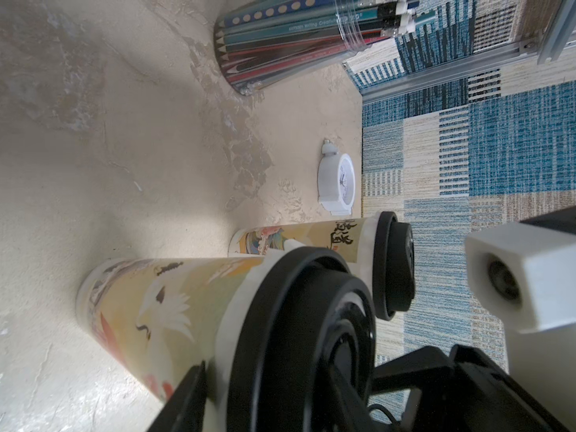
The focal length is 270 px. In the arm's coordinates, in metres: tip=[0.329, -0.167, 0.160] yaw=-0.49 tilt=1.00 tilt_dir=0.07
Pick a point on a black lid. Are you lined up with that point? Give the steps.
Black lid: pixel (310, 322)
Where the gripper would land if it went straight down: (93, 306)
Offset right in the image ≈ -0.004 m
Offset up in the image ≈ 0.025 m, ignoring height (the point only appears below the landing spot because of the viewpoint)
Image right, in the arm's axes = (cos(yaw), sin(yaw)) = (cos(-0.49), sin(-0.49)) = (0.882, -0.471)
Image up, in the arm's axes = (-sin(yaw), cos(yaw)) = (0.471, 0.882)
Move = offset right × image right + offset up × image up = -0.004 × (0.882, -0.471) + 0.025 × (0.471, 0.882) = (0.008, 0.024) m
Target = tip + move = (0.329, -0.167) + (0.008, 0.024) = (0.337, -0.143) m
Distance to move = √(0.008² + 0.024²) = 0.025 m
Lined up (within 0.02 m)? 0.025 ≥ 0.02, so no
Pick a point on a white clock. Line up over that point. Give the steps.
White clock: pixel (337, 179)
Where the gripper would land if it went straight down: (93, 306)
Offset right in the image ≈ 0.391 m
Offset up in the image ≈ 0.137 m
Image right, in the arm's axes = (cos(yaw), sin(yaw)) = (cos(-0.49), sin(-0.49)) = (0.882, -0.471)
Image up, in the arm's axes = (-sin(yaw), cos(yaw)) = (0.471, 0.882)
Move = offset right × image right + offset up × image up = 0.391 × (0.882, -0.471) + 0.137 × (0.471, 0.882) = (0.409, -0.063) m
Target = tip + move = (0.329, -0.167) + (0.409, -0.063) = (0.738, -0.230) m
Distance to move = √(0.409² + (-0.063)²) = 0.414 m
Lined up already (within 0.02 m)? 0.414 ≥ 0.02, so no
